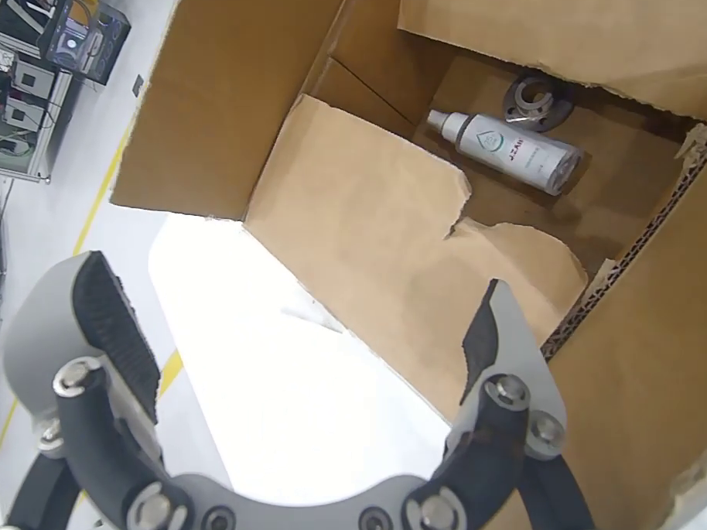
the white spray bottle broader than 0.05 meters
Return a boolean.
false
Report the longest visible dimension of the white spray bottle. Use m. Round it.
0.14
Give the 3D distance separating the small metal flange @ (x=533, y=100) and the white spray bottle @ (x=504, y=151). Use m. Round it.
0.06
